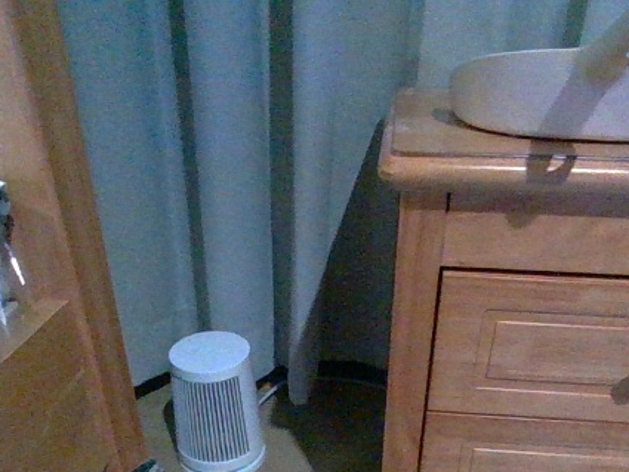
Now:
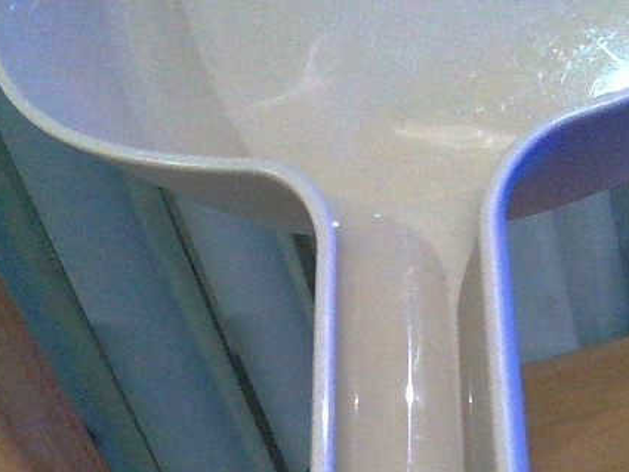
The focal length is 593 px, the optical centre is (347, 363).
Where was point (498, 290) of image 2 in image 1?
moved
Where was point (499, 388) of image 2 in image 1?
moved
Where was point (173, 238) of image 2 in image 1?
out of view
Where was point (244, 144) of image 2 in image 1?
out of view
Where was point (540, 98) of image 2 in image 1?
out of view
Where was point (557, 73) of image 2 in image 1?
out of view
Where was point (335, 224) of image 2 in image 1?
out of view
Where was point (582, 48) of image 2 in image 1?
out of view
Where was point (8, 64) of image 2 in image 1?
out of view
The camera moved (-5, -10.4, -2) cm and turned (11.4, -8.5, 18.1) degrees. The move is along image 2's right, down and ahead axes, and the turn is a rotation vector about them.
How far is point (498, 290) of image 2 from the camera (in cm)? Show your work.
Match in image 1: it moved, so can't triangulate
Depth ≈ 8.0 cm
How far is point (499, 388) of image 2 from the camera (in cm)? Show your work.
Match in image 1: it moved, so can't triangulate
Depth ≈ 7.6 cm
